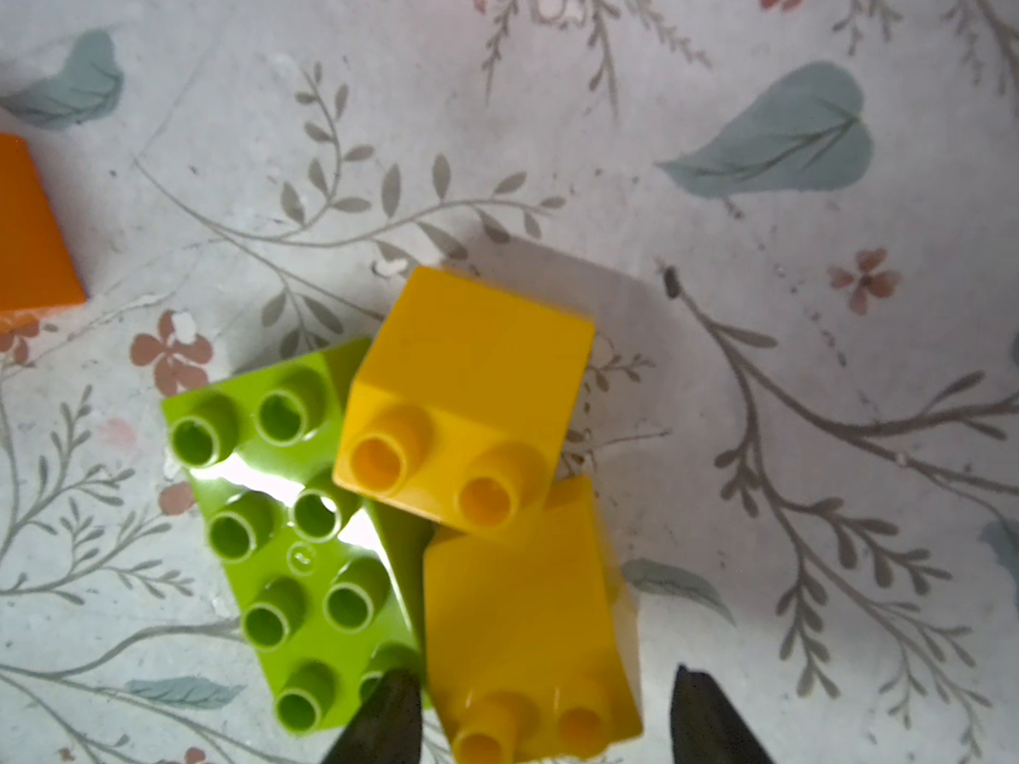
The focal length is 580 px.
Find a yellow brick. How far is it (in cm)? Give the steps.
Location: (470, 372)
Edges: (359, 370), (564, 438)
Size in the image = sqrt((564 - 359)^2 + (438 - 370)^2) = 216 px
Actual size: about 3.1 cm
Distance = focal length * actual size / size in the image = 580 * 3.1 / 216 = 8.3 cm
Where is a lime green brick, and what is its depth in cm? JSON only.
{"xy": [316, 549], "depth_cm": 9.9}
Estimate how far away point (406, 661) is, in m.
0.100
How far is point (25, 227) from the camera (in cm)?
10.7
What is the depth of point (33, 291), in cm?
10.6
